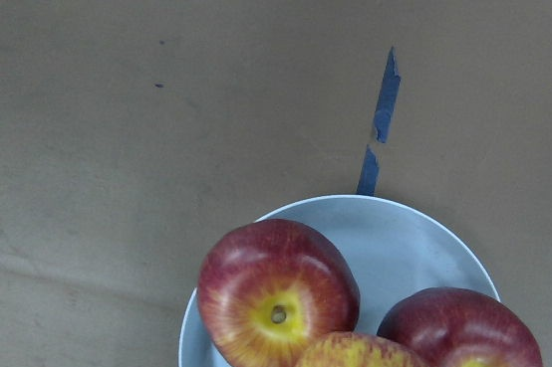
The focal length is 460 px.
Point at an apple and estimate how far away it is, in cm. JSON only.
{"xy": [277, 287], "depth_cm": 19.9}
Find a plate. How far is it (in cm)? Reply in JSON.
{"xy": [400, 253], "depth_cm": 26.4}
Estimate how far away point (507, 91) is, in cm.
26.5
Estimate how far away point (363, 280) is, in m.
0.266
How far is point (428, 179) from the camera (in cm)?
26.8
